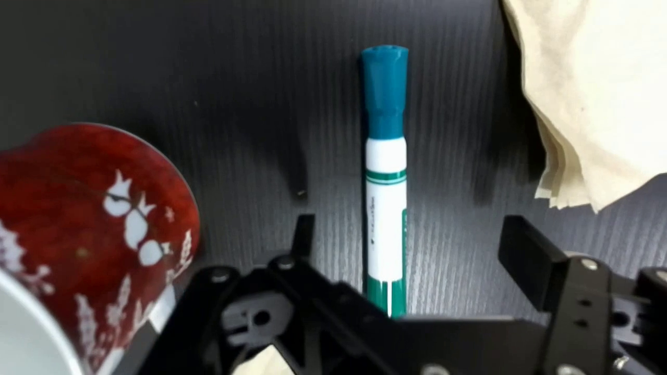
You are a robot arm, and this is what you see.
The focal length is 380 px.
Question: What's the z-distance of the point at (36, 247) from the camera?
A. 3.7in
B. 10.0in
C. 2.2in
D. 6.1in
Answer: A. 3.7in

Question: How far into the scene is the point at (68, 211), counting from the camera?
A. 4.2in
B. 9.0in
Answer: A. 4.2in

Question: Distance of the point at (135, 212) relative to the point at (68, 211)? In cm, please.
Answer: 2.2cm

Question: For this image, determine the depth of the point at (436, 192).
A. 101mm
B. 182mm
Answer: B. 182mm

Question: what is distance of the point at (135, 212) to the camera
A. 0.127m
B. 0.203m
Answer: A. 0.127m

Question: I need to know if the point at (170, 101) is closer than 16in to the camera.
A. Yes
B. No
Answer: A. Yes

